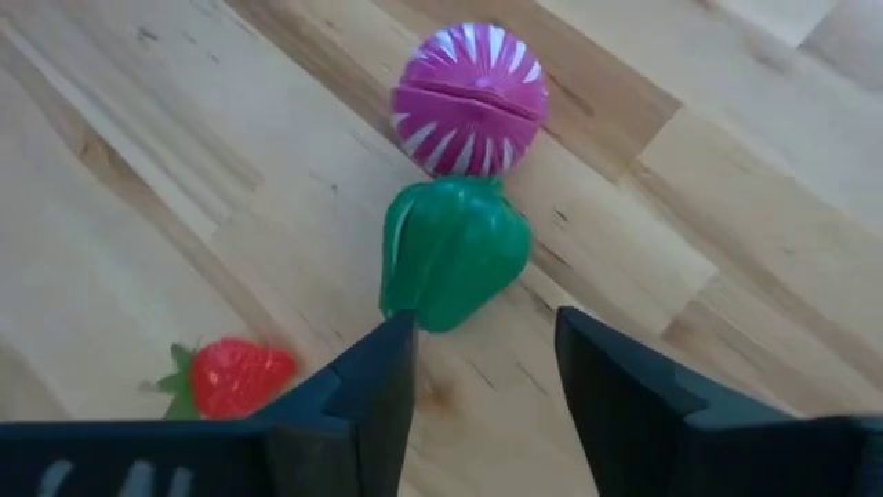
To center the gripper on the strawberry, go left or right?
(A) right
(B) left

B

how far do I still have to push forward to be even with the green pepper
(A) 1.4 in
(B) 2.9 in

A

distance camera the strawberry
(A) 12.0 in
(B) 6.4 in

B

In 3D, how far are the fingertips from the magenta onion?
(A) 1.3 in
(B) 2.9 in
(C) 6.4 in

B

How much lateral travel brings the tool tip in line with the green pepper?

Left: 0.4 in.

